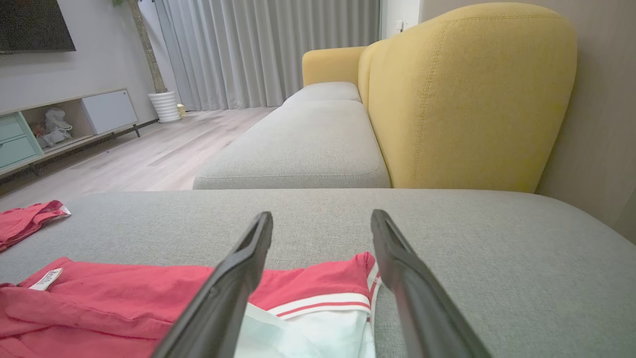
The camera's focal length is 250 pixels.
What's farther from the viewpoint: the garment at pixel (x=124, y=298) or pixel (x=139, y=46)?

pixel (x=139, y=46)

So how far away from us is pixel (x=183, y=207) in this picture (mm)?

roughly 448 millimeters

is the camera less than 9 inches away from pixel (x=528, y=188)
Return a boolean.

false

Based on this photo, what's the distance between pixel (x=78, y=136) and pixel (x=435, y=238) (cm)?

roughly 301.0 centimeters

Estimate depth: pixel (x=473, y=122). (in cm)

roughly 47.7 centimeters

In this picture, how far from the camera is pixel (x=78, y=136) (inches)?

roughly 83.7 inches

